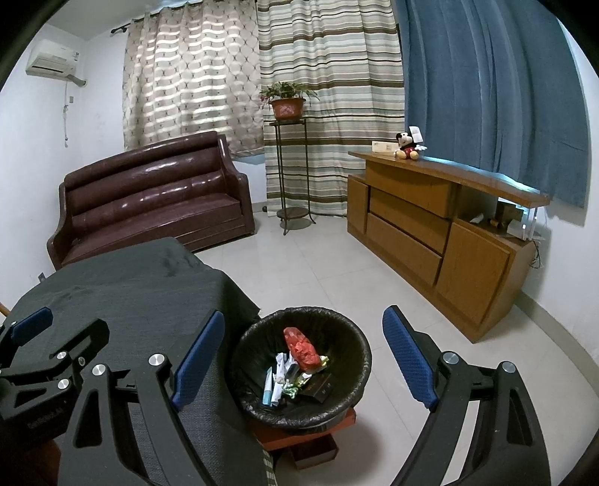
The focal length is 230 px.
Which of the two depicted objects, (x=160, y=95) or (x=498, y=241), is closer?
(x=498, y=241)

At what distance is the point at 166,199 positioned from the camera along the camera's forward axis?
5.687ft

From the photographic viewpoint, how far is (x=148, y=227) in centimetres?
141.4

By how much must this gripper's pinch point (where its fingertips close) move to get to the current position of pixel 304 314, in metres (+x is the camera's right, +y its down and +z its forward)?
(0.002, 0.085, 0.306)

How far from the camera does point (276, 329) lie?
43.8 centimetres

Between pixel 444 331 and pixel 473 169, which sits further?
pixel 473 169

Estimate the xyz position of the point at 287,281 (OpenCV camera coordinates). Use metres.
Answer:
(-0.087, 0.170, 1.334)

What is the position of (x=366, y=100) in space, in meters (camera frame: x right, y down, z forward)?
(0.517, -1.228, 1.511)

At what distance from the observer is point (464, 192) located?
0.75 metres

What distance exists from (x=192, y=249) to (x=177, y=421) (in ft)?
5.91

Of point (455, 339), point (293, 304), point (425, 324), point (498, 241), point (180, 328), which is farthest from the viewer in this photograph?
point (293, 304)

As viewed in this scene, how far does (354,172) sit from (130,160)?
2.05 meters

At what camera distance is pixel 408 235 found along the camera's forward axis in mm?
1123

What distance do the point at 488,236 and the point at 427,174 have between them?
350 millimetres

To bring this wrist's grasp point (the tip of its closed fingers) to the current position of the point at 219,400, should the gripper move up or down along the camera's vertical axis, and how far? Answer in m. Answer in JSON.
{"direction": "down", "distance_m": 0.113}

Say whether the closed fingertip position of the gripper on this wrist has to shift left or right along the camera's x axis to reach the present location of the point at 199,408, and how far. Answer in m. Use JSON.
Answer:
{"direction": "left", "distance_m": 0.102}

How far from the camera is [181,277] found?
38.1 cm

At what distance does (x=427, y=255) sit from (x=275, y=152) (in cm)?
165.5

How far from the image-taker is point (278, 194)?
220.4cm

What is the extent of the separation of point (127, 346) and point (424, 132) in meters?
1.76

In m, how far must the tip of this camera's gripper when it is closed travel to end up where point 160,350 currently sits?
0.23

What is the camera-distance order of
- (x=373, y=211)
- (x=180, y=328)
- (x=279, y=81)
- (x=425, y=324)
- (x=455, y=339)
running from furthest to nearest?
(x=279, y=81) → (x=373, y=211) → (x=425, y=324) → (x=455, y=339) → (x=180, y=328)

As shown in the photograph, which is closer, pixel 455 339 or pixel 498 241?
pixel 498 241

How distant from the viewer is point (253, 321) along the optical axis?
430 mm

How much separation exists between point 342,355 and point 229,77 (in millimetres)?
2446

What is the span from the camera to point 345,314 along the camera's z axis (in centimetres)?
106.1

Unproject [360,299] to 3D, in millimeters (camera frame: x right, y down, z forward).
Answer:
(298, 244, 1148)
